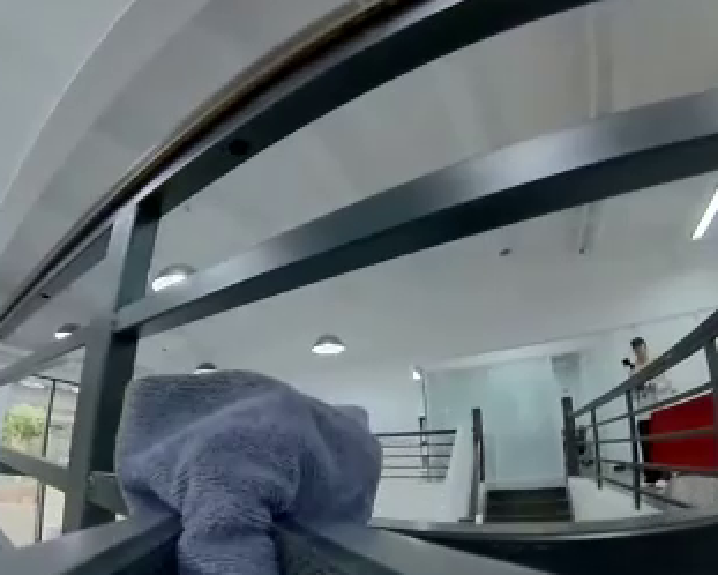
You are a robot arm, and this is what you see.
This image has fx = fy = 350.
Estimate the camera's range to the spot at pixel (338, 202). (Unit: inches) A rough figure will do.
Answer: around 186 in
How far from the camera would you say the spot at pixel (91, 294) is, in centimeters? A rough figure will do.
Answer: around 499 cm
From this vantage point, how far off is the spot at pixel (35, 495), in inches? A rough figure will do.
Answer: around 148 in
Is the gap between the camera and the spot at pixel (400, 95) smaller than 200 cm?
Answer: no
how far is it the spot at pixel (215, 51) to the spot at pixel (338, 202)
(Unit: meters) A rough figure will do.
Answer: around 2.43 m
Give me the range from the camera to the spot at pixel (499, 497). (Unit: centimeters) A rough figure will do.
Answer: around 498 cm
